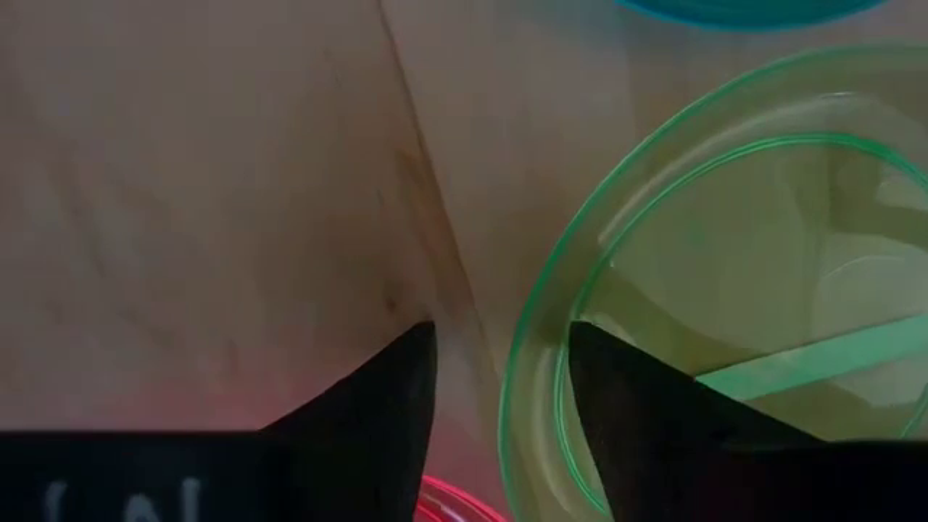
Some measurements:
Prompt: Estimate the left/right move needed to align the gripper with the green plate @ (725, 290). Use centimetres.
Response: Something like 5.5 cm to the right.

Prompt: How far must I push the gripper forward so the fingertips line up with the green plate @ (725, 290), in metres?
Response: That'd be 0.013 m.

